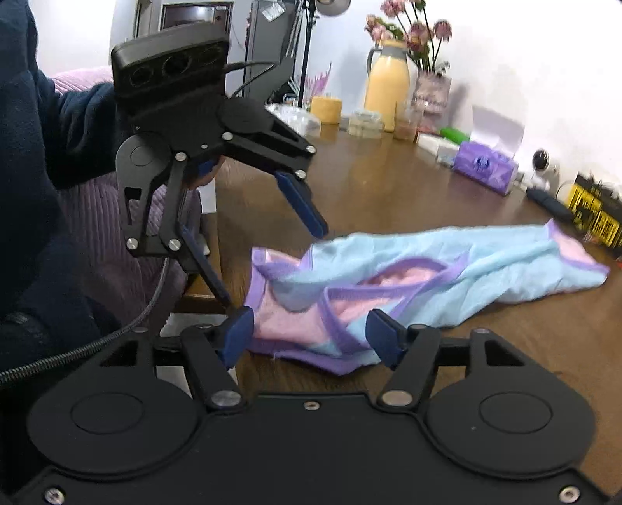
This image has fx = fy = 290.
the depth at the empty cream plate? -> Can't see any empty cream plate.
Where in the image do you see the purple tissue box, and how far from the camera (in meters)? -> (485, 171), 0.530 metres
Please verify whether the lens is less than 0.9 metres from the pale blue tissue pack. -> Not in frame.
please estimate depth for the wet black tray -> Not in frame.
